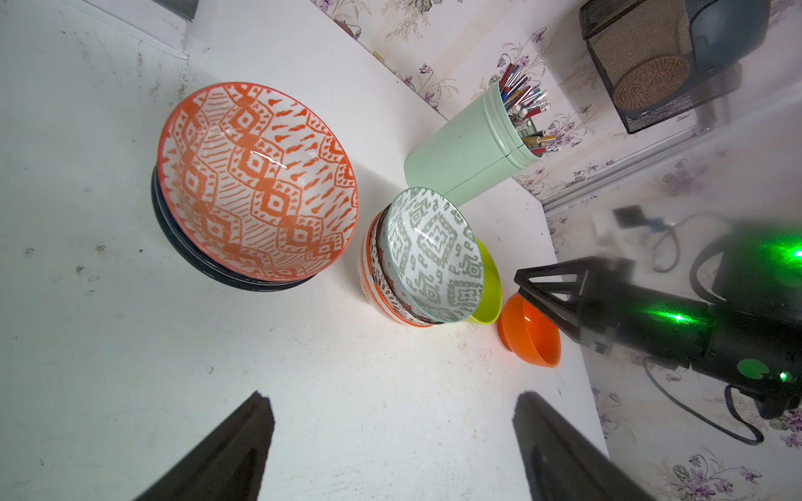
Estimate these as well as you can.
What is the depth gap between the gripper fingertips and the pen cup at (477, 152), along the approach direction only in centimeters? about 28.4 cm
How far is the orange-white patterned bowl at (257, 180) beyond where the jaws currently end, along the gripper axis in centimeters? about 14.6 cm
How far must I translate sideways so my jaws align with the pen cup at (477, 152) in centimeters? 9.6 cm to the right
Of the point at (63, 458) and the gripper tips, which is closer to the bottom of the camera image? the point at (63, 458)
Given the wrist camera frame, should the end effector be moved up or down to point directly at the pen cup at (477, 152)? up
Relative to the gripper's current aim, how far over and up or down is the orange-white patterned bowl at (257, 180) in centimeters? 10.4 cm to the left, 3.5 cm up
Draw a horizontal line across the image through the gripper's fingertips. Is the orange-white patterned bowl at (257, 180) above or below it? above
